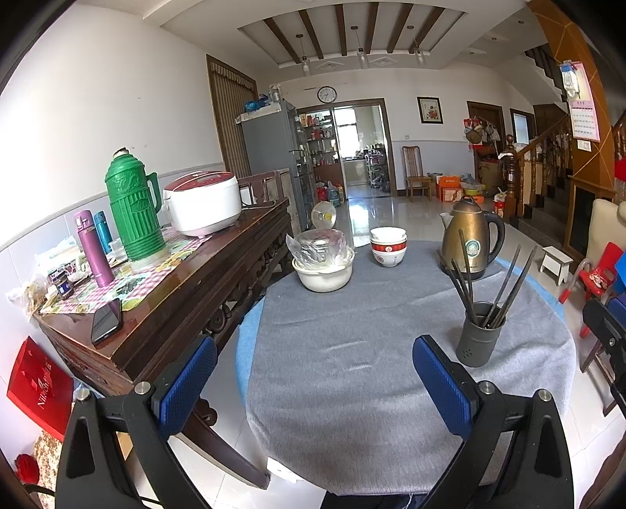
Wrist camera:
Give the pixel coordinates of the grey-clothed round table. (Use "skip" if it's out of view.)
column 352, row 345

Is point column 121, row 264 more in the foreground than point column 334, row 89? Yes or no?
yes

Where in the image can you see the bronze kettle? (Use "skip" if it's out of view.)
column 472, row 239

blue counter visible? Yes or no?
no

